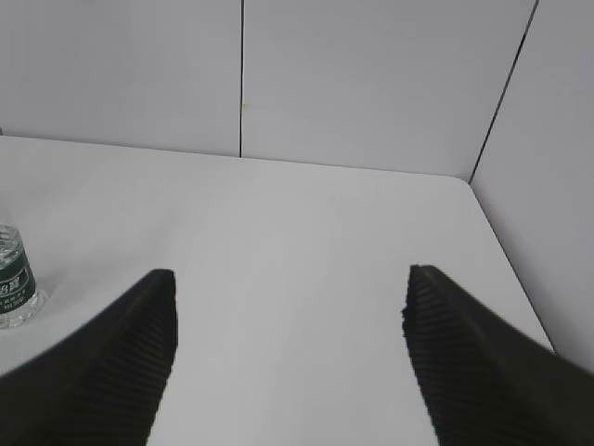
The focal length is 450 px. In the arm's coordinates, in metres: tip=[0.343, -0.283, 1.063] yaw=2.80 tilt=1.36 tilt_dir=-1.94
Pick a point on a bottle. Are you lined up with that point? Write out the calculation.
Bottle: at (23, 299)
Where the gripper would land if lowered straight down: below the image
Gap right in the image ≈ -0.217 m
Gap up in the image ≈ 0.220 m
Image right, in the arm's axes = (cos(yaw), sin(yaw)) = (cos(2.80), sin(2.80)) = (-0.942, 0.335)
Image up, in the arm's axes = (-sin(yaw), cos(yaw)) = (-0.335, -0.942)
Move = gap right * image right + gap up * image up = -0.217 * (-0.942, 0.335) + 0.220 * (-0.335, -0.942) = (0.131, -0.280) m
Target = tip + move = (0.343, -0.283) + (0.131, -0.280) = (0.474, -0.563) m
Length of the move = sqrt(0.131^2 + (-0.280)^2) = 0.309 m
Lined up (within 0.02 m)? 0.309 >= 0.02, so no
